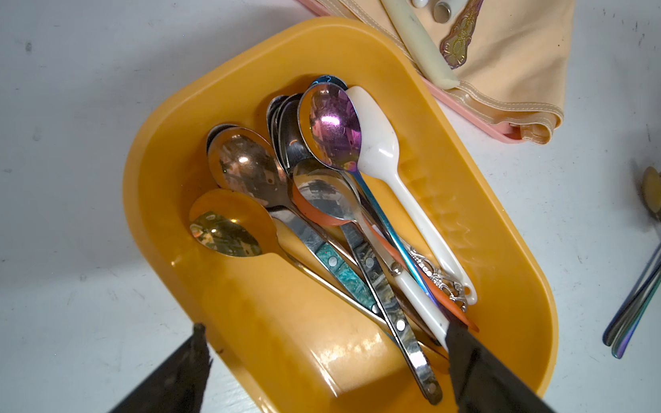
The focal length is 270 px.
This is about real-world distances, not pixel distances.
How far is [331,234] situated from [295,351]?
0.078m

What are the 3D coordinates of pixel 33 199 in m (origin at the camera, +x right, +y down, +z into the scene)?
(-0.173, -0.004, 0.154)

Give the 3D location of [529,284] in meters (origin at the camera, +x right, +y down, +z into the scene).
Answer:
(0.129, 0.047, 0.179)

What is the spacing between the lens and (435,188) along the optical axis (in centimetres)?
19.2

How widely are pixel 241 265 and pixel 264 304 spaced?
0.029m

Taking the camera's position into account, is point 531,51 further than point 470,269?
Yes

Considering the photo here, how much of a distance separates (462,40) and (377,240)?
19.4 cm

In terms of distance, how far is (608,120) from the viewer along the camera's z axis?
1.011ft

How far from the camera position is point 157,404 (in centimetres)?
6.8

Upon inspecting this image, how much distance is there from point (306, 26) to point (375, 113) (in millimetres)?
72

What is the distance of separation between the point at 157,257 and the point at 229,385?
111 millimetres

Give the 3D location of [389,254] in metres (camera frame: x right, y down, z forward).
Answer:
(0.041, 0.030, 0.187)

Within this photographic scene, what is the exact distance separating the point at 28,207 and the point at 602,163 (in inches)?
19.84

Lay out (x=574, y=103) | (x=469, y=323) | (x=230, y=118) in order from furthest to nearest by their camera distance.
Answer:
(x=574, y=103) > (x=469, y=323) > (x=230, y=118)

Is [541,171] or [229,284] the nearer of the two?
[229,284]

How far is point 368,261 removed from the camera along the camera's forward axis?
0.607ft

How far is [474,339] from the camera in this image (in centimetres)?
8.6

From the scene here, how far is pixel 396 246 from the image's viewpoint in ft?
0.620

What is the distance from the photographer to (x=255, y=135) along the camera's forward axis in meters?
0.165

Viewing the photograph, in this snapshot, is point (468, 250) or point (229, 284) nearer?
point (229, 284)

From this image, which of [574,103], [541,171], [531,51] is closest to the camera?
[531,51]

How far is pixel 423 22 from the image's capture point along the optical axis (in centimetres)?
23.1

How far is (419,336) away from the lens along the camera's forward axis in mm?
206
